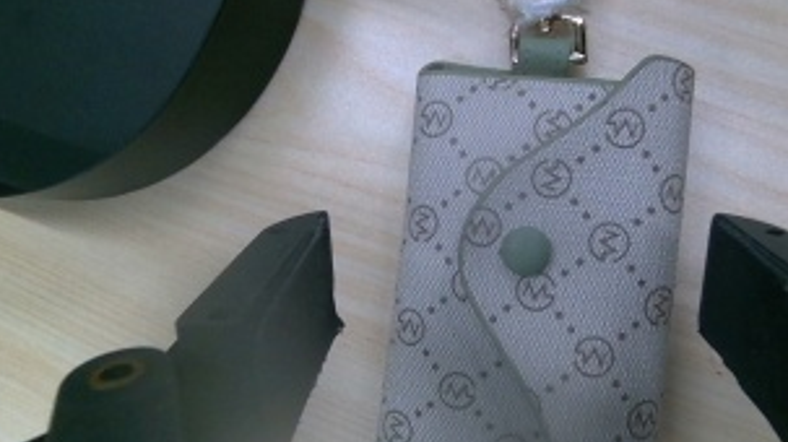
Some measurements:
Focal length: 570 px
> Where in the image do you see a grey key pouch, and how far from the camera (in millimetres)? If it isn't there, say n/a.
(537, 292), 120 millimetres
> Locate a snap button and estimate the distance from the camera (millimetres). If it isn't there, say n/a.
(521, 248), 118 millimetres
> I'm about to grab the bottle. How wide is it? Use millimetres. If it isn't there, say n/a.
n/a
